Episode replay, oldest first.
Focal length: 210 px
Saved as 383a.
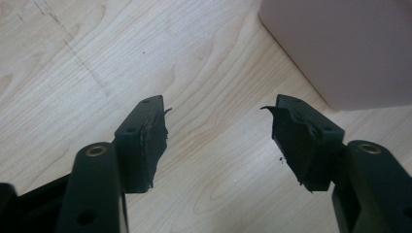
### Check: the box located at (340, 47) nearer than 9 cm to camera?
No.

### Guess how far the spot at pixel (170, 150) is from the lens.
21.4 cm.

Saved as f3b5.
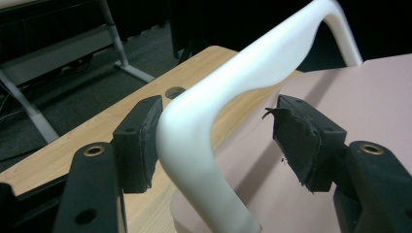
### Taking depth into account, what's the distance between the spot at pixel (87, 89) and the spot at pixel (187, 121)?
187.1 cm.

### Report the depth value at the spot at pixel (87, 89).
169.0 cm.

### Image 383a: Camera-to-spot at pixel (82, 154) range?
7.1 cm.

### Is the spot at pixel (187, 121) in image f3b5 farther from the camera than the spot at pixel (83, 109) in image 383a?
No.

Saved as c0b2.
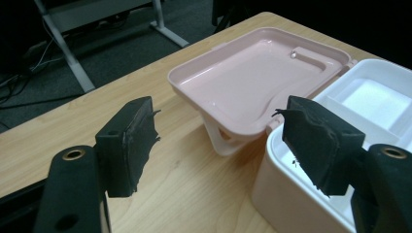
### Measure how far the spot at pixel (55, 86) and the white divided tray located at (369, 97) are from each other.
169.6 cm.

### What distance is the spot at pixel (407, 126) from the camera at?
22.1 cm.

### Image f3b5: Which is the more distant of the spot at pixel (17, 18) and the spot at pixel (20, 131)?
The spot at pixel (20, 131).

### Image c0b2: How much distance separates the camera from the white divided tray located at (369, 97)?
25.4 cm.

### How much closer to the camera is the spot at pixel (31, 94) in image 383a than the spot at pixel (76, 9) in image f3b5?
152.0 cm.

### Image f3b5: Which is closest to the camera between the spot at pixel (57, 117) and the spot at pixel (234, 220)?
The spot at pixel (234, 220).

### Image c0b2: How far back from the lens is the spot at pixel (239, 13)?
147.6 cm.

